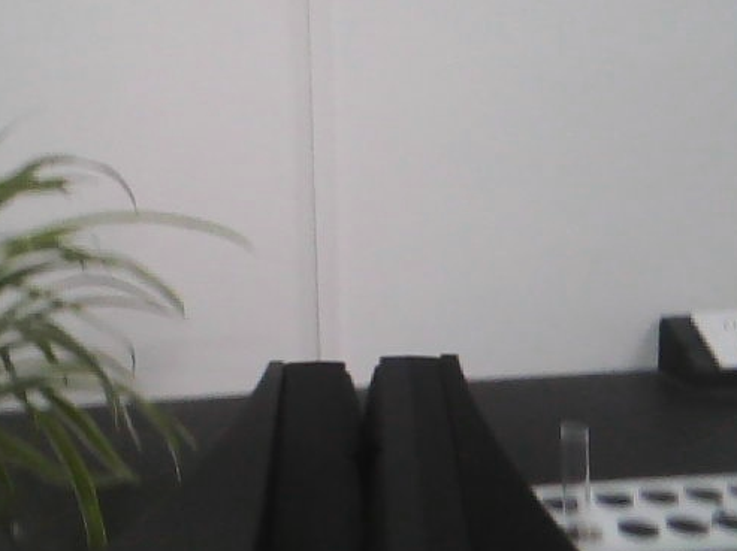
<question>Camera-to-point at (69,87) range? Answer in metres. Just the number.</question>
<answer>0.815</answer>
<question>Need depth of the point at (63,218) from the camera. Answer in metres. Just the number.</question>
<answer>0.841</answer>
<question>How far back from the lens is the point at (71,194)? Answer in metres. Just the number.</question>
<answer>0.839</answer>
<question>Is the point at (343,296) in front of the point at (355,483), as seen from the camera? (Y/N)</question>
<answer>N</answer>
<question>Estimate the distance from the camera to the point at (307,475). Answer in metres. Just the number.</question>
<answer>0.094</answer>
